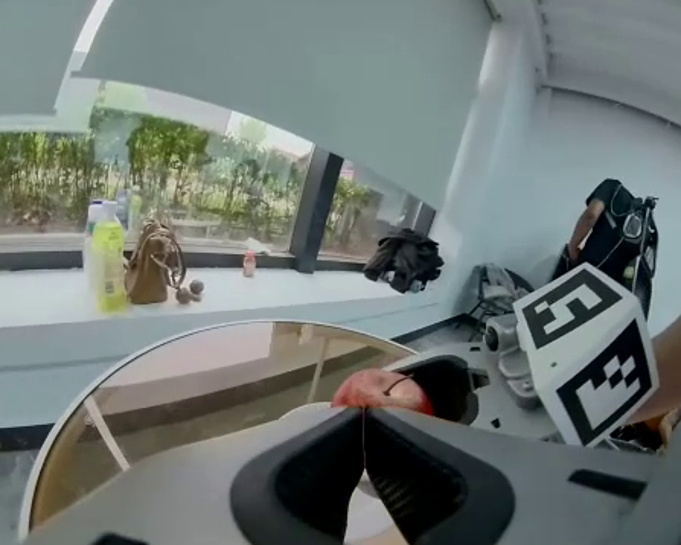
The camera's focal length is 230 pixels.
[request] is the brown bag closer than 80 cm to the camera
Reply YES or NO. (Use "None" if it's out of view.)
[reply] YES
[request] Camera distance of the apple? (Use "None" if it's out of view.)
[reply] ~15.4 cm
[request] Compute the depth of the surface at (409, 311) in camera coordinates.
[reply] ~136.2 cm
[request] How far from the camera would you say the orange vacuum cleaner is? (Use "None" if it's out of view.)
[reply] None
